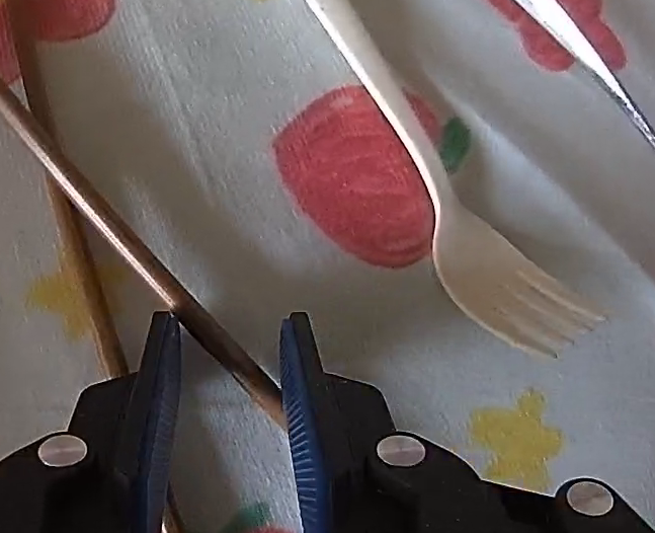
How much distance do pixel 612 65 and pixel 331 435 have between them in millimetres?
170

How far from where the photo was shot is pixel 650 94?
19.3cm

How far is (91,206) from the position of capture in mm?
133

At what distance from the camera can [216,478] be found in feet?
0.410

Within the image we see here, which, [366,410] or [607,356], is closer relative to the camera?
[366,410]

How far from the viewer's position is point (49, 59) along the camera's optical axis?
14.1 cm

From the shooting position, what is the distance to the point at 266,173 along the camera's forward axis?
0.148m

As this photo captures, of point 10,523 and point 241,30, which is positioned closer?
point 10,523

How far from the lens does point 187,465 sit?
0.407ft

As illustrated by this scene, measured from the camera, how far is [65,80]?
0.462 ft

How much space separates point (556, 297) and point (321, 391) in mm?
87

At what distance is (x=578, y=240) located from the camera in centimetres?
16.5

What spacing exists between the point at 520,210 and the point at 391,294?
0.046 meters

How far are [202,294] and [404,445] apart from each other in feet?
0.217

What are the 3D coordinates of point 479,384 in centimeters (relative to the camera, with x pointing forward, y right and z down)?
(14.6, 3.7, 2.9)

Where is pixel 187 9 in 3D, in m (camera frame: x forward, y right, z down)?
(0.156, -0.037, -0.070)

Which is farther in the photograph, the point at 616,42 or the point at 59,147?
the point at 616,42
